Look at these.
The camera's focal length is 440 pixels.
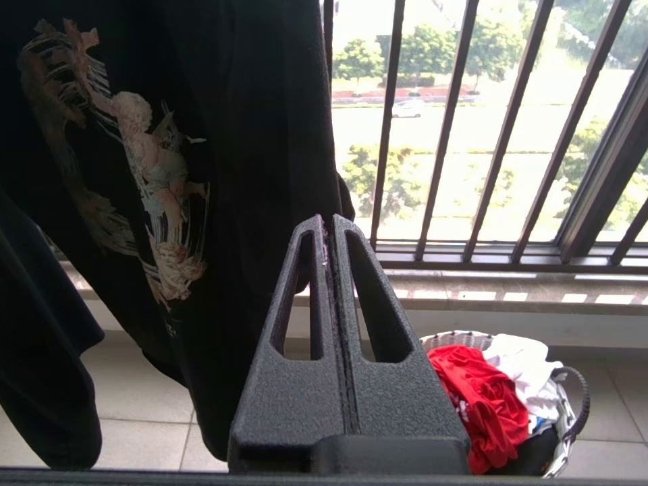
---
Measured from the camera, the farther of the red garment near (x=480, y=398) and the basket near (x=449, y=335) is the basket.
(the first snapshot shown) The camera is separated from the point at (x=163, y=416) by 118.1 cm.
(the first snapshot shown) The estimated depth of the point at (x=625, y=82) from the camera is 92.5 cm.
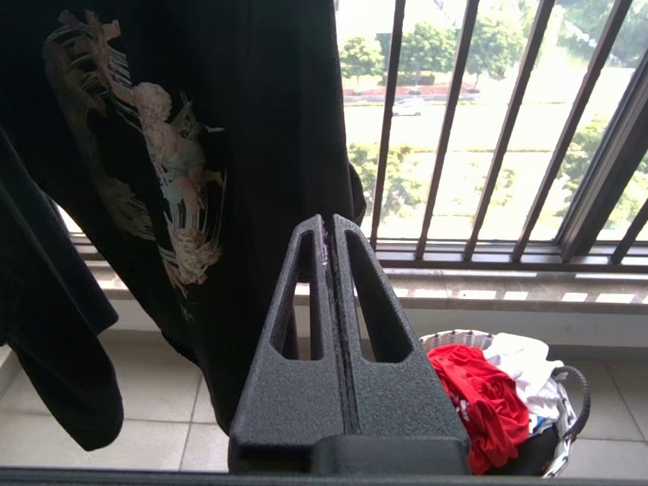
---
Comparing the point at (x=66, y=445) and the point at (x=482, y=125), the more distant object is the point at (x=66, y=445).
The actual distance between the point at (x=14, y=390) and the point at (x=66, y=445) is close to 26.7 cm.
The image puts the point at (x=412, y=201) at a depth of 111.5 cm.
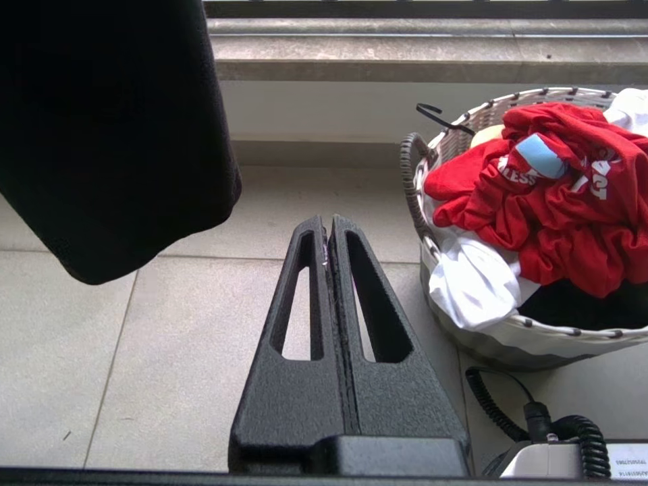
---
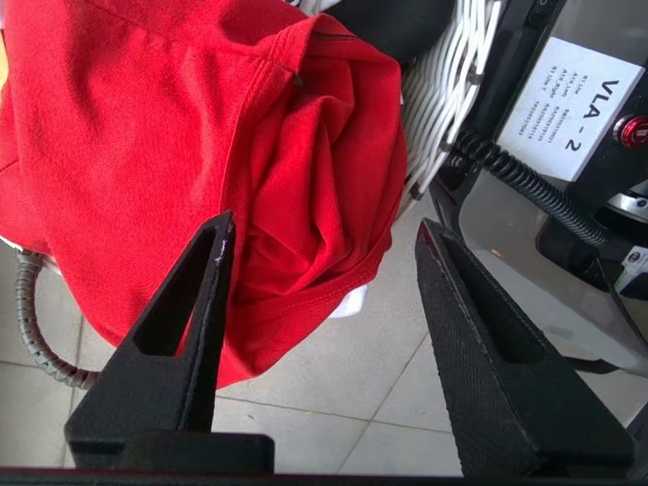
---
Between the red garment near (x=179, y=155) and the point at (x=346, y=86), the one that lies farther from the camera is the point at (x=346, y=86).
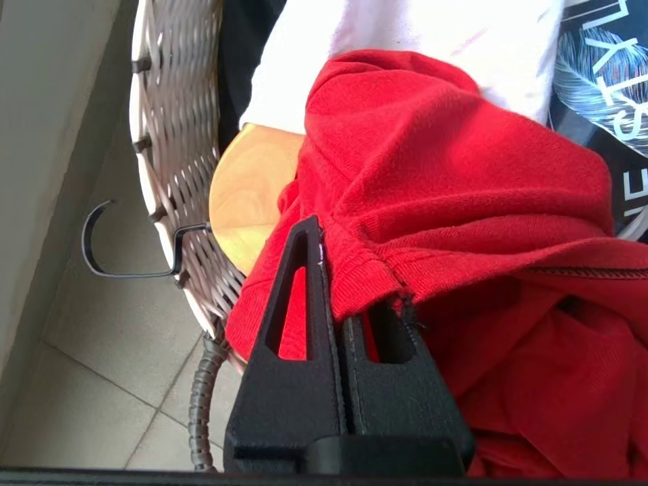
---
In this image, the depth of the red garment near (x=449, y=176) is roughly 13.7 cm.
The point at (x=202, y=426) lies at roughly 23.4 cm from the camera.
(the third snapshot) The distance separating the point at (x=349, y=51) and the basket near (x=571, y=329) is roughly 54.9 cm.
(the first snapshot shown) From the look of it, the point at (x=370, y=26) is 82.5 cm from the camera.
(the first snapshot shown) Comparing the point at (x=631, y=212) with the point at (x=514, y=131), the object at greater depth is the point at (x=631, y=212).
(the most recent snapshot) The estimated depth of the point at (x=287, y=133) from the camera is 19.7 cm.
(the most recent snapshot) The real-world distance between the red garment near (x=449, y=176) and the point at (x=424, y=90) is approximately 3.7 cm.
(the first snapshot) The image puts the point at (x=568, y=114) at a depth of 94.7 cm.
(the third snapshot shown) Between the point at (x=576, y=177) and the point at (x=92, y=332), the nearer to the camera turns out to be the point at (x=576, y=177).
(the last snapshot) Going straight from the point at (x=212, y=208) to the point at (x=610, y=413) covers 17.9 cm.
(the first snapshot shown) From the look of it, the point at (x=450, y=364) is 88.1 cm from the camera.
